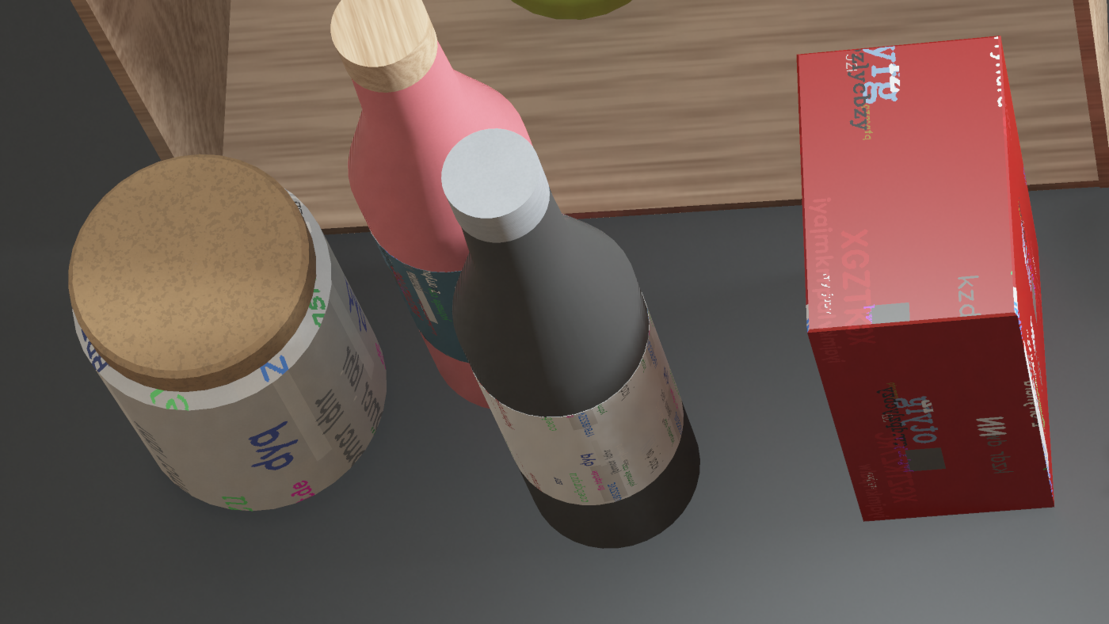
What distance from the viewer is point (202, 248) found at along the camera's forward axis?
1.47 m

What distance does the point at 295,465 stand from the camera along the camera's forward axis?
1.52 meters

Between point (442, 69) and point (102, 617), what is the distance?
27.6cm

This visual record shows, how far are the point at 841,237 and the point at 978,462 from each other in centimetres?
12.2

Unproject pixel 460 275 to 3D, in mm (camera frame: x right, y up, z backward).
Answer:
(-30, 11, -1411)

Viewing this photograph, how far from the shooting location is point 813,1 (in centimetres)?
159.6

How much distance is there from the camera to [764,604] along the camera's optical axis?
1509 millimetres

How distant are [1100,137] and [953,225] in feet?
0.51

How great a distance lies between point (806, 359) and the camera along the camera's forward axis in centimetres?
154.4

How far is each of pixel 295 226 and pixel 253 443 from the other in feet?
0.26

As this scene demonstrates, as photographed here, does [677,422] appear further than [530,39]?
No

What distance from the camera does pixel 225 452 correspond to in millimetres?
1503

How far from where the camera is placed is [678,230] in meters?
1.57

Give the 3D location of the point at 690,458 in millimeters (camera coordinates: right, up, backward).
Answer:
(46, -50, -1516)

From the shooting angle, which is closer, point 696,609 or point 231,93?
point 696,609

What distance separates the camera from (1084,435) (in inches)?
59.62

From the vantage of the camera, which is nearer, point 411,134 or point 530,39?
point 411,134
